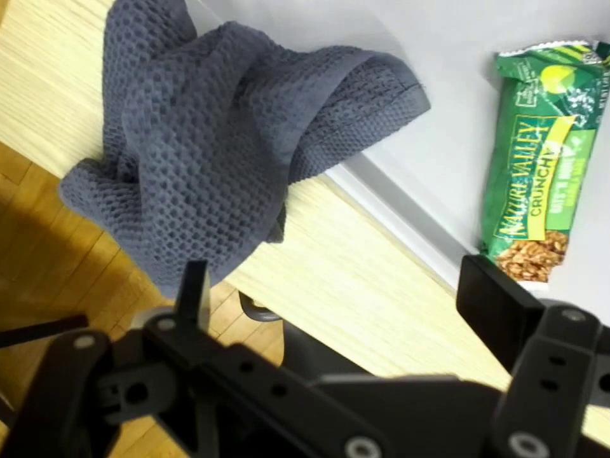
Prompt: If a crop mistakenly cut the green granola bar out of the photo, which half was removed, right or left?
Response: right

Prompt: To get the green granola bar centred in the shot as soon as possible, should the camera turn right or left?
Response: right

